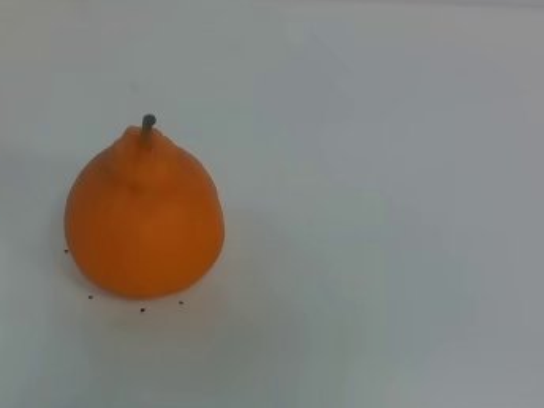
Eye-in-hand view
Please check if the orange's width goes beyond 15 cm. No
